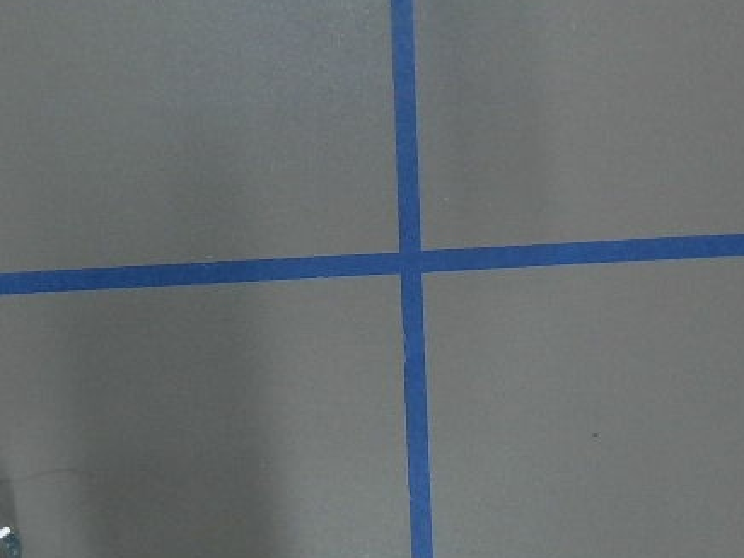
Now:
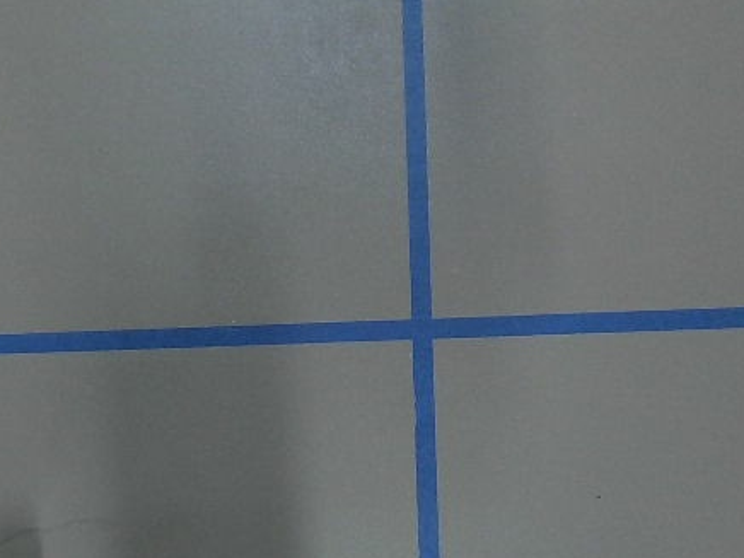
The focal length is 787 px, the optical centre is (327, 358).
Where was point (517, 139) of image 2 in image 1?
[511, 55]
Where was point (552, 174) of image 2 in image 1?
[548, 93]
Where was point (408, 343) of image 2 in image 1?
[396, 278]
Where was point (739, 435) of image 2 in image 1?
[743, 369]
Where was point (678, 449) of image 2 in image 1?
[679, 384]
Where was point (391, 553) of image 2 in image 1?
[381, 497]
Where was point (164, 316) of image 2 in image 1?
[136, 252]
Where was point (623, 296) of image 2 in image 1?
[623, 223]
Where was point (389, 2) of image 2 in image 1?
out of view
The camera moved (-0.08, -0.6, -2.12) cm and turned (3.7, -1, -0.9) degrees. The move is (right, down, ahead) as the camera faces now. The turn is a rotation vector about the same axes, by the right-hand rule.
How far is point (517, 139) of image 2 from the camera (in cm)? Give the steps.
In image 1: (511, 55)
Lens distortion: small
With the camera's turn undone = (511, 55) rotated by (-3.7, 1, 0.9) degrees = (526, 114)
Parallax in y = 114 - 139 = -25 px
Pixels from centre = 114 - 358 = -244 px
Depth = (focal length · move down - pixels from centre · move ahead) / parallax = (787 · (-0.6) - (-244) · (-2.12)) / (-25) = (-472.2 - 517.28) / (-25) = -989.48 / (-25) = 39.6 cm
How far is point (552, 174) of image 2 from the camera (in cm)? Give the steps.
In image 1: (548, 93)
Lens distortion: small
With the camera's turn undone = (548, 93) rotated by (-3.7, 1, 0.9) degrees = (562, 151)
Parallax in y = 151 - 174 = -23 px
Pixels from centre = 151 - 358 = -207 px
Depth = (focal length · move down - pixels from centre · move ahead) / parallax = (787 · (-0.6) - (-207) · (-2.12)) / (-23) = (-472.2 - 438.84) / (-23) = -911.04 / (-23) = 39.6 cm
